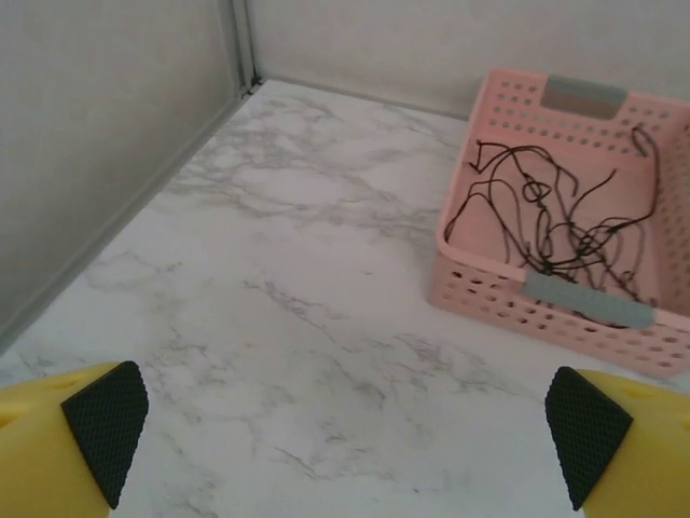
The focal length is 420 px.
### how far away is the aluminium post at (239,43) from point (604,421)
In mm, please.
approximately 645 mm

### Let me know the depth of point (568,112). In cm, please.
approximately 46.0 cm

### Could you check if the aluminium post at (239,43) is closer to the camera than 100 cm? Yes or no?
yes

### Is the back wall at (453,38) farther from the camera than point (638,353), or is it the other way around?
the back wall at (453,38)

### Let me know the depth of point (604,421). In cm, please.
approximately 7.6 cm

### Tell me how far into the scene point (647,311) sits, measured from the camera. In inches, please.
approximately 10.3 in

